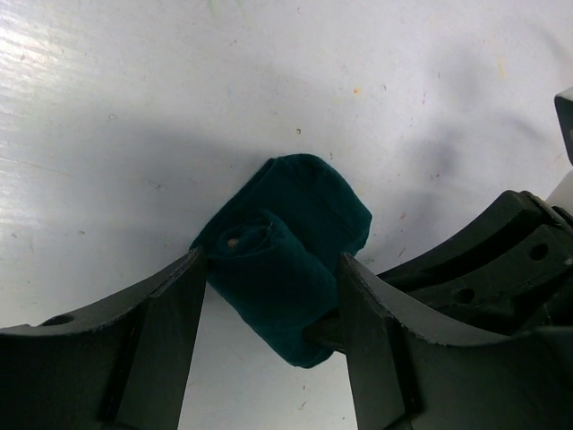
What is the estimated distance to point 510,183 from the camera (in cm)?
30.5

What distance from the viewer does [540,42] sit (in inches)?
10.88

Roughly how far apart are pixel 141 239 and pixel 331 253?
0.103m

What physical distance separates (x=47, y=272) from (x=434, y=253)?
176 millimetres

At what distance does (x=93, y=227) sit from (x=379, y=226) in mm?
167

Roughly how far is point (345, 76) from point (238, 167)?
7.9 centimetres

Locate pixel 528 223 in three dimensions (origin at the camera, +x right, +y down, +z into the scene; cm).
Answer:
(10.8, 0.3, 15.4)

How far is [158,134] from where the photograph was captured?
149 millimetres

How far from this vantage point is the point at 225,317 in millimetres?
188

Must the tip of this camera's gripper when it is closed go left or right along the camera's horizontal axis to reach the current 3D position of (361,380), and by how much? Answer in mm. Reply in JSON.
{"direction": "right", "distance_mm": 28}

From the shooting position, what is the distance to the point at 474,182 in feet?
0.910

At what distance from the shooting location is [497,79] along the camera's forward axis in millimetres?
260

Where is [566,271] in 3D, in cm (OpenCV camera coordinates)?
(10.5, 2.0, 12.9)

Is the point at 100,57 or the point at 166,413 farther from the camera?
the point at 100,57

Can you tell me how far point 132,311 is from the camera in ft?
0.268

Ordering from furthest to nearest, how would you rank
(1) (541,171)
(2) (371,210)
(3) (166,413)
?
(1) (541,171)
(2) (371,210)
(3) (166,413)

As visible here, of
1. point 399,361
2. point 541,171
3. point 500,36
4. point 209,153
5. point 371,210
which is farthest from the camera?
point 541,171

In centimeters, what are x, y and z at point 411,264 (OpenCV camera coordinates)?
(6.6, 2.5, 18.2)

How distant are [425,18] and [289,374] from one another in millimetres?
235

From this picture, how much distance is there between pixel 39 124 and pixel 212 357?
137mm

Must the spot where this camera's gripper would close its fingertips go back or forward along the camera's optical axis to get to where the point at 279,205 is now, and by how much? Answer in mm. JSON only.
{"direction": "forward", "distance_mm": 31}

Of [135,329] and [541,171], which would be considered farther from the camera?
[541,171]

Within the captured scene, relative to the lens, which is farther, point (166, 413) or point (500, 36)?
point (500, 36)

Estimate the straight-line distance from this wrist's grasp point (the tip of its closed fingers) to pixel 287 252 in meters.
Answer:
0.011

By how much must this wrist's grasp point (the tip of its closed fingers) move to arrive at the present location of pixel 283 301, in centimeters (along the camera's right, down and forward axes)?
(0.5, 2.1, 1.4)

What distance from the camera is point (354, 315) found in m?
0.112

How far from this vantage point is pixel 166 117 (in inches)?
5.86
